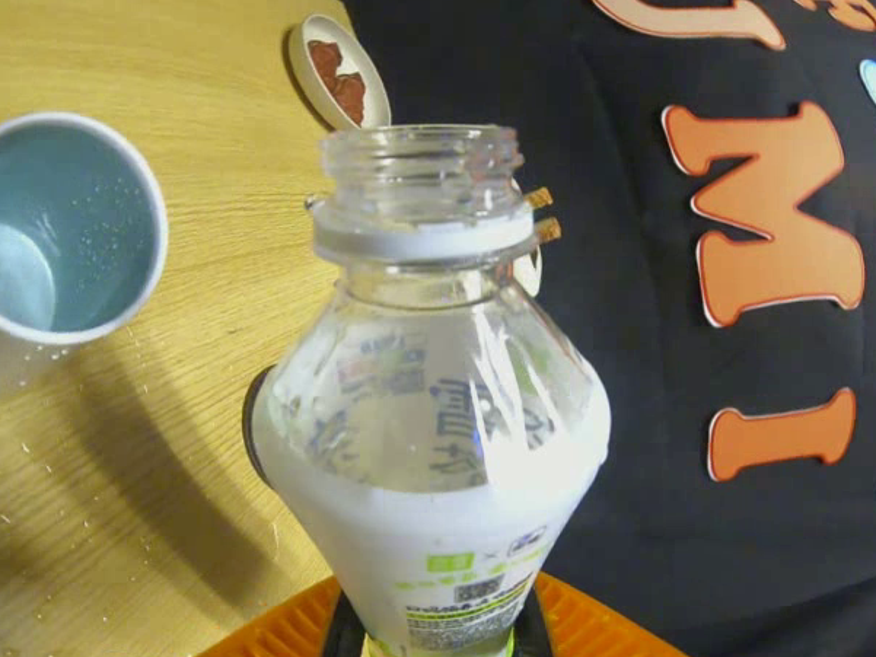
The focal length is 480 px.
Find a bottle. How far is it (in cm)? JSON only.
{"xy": [430, 420], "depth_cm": 6.7}
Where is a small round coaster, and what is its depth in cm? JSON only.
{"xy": [338, 69], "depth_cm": 44.4}
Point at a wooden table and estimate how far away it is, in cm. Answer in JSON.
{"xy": [110, 493], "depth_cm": 18.6}
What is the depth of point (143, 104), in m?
0.225
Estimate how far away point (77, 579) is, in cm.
15.2
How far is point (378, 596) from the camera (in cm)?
8.6
